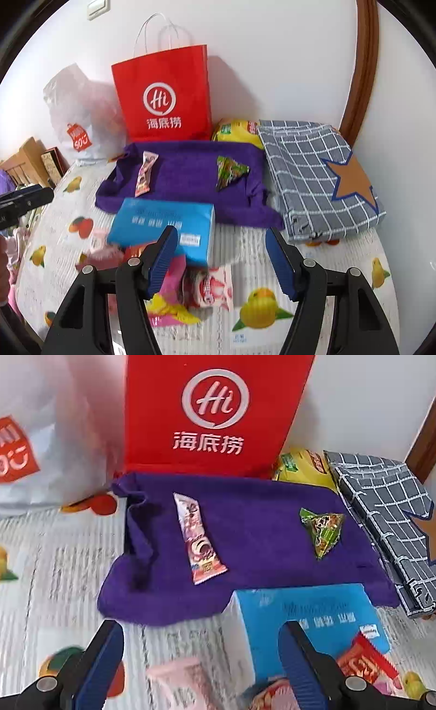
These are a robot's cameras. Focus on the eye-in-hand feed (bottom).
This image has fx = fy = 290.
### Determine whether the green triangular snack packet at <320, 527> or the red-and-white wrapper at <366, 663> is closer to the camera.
the red-and-white wrapper

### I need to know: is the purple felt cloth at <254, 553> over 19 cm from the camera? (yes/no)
yes

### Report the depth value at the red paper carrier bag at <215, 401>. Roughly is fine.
roughly 35 cm

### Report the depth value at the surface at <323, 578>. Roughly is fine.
roughly 37 cm

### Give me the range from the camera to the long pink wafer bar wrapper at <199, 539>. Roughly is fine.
roughly 34 cm

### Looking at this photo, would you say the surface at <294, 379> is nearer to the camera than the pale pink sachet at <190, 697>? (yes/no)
no

